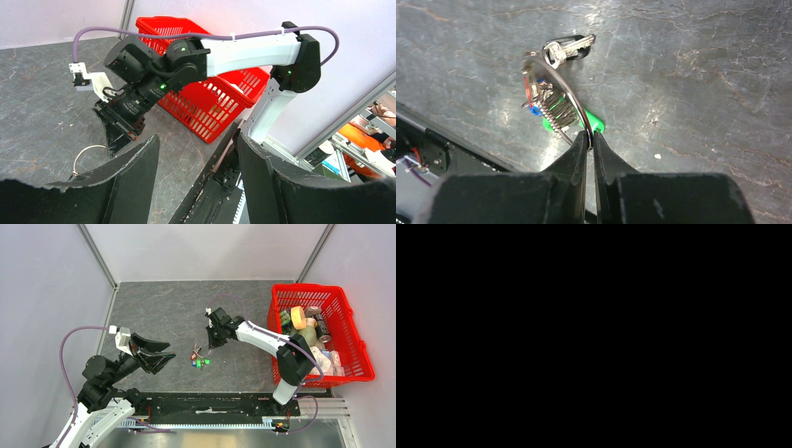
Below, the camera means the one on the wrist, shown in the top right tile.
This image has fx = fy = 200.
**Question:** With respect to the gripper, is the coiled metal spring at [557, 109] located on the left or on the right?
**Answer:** Left

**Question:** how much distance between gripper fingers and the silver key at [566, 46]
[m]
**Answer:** 0.091 metres

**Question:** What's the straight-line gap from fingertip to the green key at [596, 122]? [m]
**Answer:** 0.072 metres

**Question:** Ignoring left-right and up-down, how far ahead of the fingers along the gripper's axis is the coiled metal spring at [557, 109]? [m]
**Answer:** 0.045 metres

